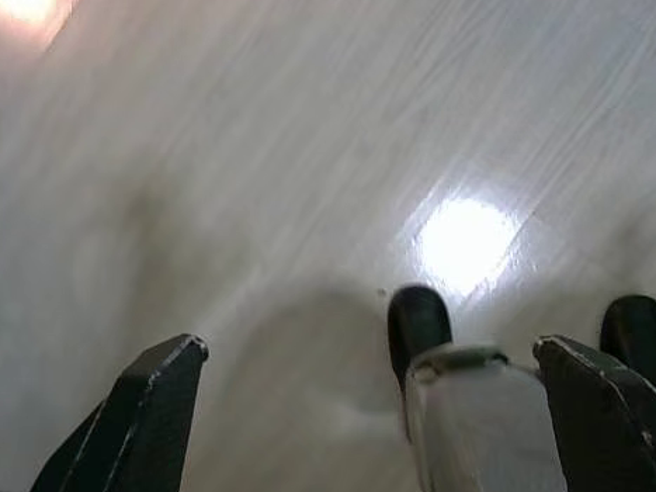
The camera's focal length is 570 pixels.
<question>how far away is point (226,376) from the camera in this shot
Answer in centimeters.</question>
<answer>68.0 cm</answer>
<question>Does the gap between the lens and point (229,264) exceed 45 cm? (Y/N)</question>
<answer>Y</answer>
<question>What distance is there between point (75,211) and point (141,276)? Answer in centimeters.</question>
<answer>11.3 cm</answer>
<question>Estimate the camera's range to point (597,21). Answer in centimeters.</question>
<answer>63.5 cm</answer>
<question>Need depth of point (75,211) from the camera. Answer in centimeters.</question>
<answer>69.3 cm</answer>
